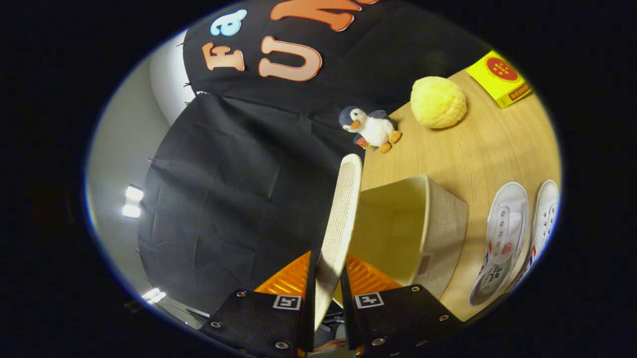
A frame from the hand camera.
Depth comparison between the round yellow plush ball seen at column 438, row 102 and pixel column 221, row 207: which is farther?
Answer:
That's pixel column 221, row 207.
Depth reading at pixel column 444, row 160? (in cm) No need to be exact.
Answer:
Approximately 31 cm.
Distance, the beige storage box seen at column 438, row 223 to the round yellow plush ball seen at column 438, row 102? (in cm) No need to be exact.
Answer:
That's roughly 29 cm.
